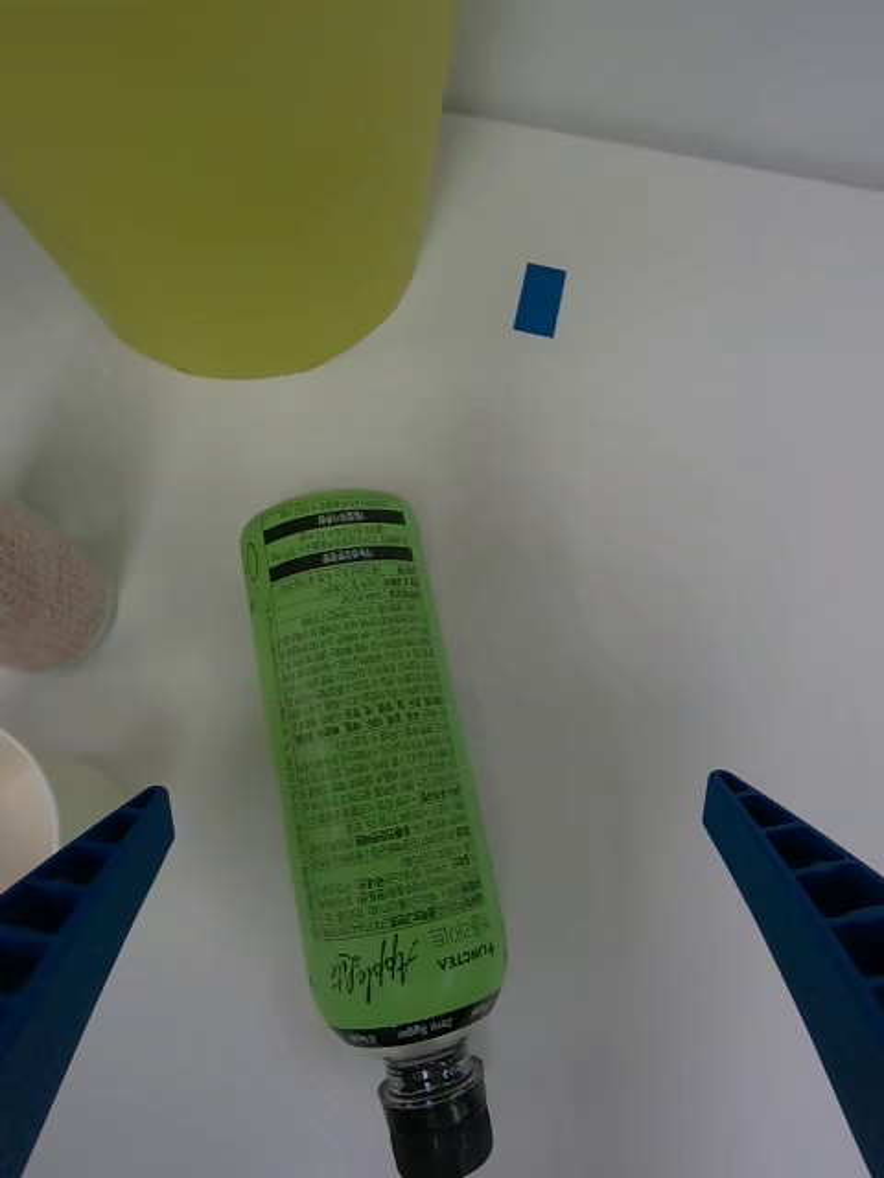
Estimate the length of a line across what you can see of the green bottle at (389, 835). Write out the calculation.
True size ≈ 5.9 cm
Edges: (290, 853), (481, 819)
Size in pixels = sqrt((481 - 290)^2 + (853 - 819)^2) = 194 px
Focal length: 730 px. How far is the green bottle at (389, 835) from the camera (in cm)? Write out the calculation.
Depth = focal length * true size / size in pixels = 730 * 5.9 / 194 = 22.2 cm
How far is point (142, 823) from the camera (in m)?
0.13
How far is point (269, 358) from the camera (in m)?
0.30
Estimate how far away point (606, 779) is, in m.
0.28
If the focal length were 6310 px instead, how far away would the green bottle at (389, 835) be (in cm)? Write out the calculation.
Depth = focal length * true size / size in pixels = 6310 * 5.9 / 194 = 191.9 cm
